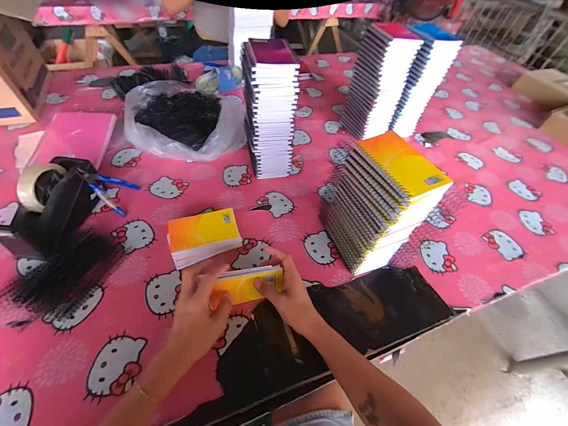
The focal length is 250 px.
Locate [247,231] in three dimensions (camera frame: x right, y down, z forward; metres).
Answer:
(-0.081, 0.042, 0.570)

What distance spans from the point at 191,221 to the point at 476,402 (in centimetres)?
157.9

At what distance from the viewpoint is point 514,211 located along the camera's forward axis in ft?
2.236

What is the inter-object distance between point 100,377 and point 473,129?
4.116ft

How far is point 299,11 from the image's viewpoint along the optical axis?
199.6 cm

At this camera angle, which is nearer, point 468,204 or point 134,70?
point 468,204

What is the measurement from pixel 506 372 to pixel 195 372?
1.678 m

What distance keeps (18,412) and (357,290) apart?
1.832ft

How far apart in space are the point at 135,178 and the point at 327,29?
2457mm

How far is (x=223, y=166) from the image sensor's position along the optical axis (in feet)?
2.310

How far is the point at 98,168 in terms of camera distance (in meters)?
0.653

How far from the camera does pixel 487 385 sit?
4.107ft

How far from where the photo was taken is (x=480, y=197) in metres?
0.703

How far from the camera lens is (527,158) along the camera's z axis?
84.4cm

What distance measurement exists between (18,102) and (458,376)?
2.049m

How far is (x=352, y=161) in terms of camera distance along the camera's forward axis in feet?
1.367

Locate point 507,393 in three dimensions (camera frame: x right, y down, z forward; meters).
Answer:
(1.102, 0.895, 1.246)

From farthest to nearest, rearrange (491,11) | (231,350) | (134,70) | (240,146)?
(491,11), (134,70), (240,146), (231,350)

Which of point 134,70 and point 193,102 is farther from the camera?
point 134,70

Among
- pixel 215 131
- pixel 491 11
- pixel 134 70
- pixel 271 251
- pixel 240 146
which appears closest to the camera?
pixel 271 251

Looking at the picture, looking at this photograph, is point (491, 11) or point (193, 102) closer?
point (193, 102)

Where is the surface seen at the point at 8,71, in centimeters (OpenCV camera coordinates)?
(-76.6, -39.3, 70.0)

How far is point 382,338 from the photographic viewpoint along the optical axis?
1.477 ft
